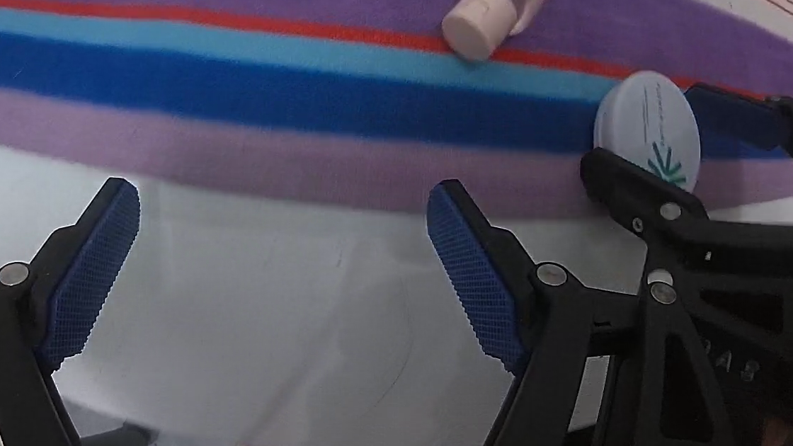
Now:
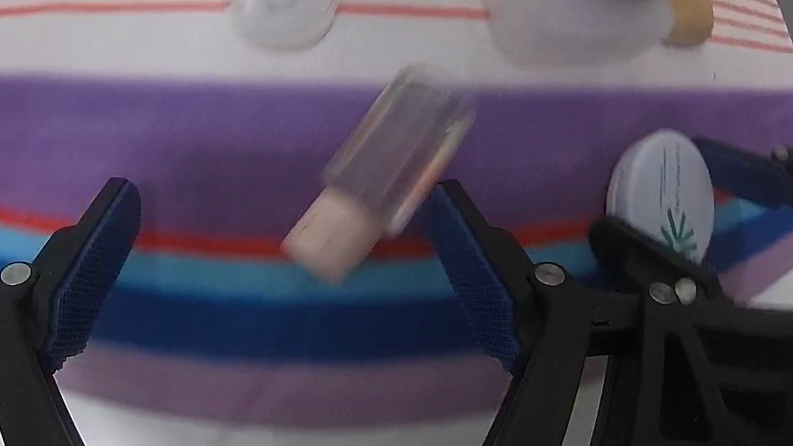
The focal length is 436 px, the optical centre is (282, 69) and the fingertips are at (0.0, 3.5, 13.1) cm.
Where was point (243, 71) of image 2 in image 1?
out of view
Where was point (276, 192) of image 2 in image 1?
out of view
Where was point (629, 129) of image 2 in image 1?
[667, 17]
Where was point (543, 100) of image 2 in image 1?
out of view
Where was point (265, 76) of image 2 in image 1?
out of view
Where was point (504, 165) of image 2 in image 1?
[582, 11]
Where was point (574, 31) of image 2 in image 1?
out of view
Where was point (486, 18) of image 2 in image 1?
out of view
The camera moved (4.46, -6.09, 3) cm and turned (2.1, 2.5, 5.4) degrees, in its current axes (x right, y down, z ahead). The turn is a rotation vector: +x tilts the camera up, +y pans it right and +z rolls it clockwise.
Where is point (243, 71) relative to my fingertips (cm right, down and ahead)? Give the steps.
Same point in image 1: out of view, so can't triangulate
Depth by eye ≈ 14.0 cm
Right of the camera = (x − centre x) × depth ÷ focal length = (243 − 282) × 14.0 ÷ 436 = -1.3 cm
Down from the camera = (y − centre y) × depth ÷ focal length = (71 − 69) × 14.0 ÷ 436 = 0.1 cm
From the fingertips = (right, down, depth) − fingertips = (-1.3, 0.1, 14.0) − (0.0, 3.5, 13.1) = (-1.3, -3.4, 0.9) cm
Between the fingers? no
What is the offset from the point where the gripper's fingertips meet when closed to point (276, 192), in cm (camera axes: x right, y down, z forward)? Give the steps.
Same point in image 1: out of view, so can't triangulate
Depth by eye ≈ 12.5 cm
Right of the camera = (x − centre x) × depth ÷ focal length = (276 − 282) × 12.5 ÷ 436 = -0.2 cm
Down from the camera = (y − centre y) × depth ÷ focal length = (192 − 69) × 12.5 ÷ 436 = 3.5 cm
From the fingertips = (right, down, depth) − fingertips = (-0.2, 3.5, 12.5) − (0.0, 3.5, 13.1) = (-0.2, 0.0, -0.6) cm
Between the fingers? yes
